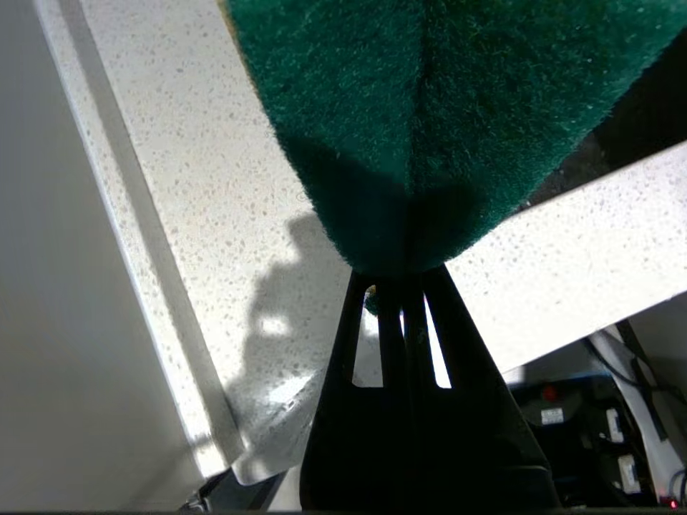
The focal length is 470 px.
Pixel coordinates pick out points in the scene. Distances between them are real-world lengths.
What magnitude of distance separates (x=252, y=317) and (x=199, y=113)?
163 mm

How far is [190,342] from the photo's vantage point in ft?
1.032

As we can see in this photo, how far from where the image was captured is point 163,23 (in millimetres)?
379

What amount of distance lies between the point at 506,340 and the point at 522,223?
8.6cm

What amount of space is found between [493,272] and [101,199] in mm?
278

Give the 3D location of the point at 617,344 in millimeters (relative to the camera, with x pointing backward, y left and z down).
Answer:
(-1023, -622, 196)

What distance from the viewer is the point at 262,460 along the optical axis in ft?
1.056

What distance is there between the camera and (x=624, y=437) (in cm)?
98.4

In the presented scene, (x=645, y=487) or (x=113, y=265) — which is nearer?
(x=113, y=265)

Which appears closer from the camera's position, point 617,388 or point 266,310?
point 266,310

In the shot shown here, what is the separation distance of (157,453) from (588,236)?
0.318 meters

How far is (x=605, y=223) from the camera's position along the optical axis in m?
0.334

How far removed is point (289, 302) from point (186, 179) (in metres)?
0.123

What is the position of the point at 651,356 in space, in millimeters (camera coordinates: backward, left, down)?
(-1000, -686, 220)

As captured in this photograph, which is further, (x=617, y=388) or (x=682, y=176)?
(x=617, y=388)

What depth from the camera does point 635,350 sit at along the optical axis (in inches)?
40.53

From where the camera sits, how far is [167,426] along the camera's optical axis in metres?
0.281

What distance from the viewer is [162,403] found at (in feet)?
0.936

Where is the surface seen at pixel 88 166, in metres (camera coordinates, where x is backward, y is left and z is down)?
(-0.324, 0.175, -0.063)

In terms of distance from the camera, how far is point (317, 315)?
1.096 ft

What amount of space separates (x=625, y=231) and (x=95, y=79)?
16.20 inches
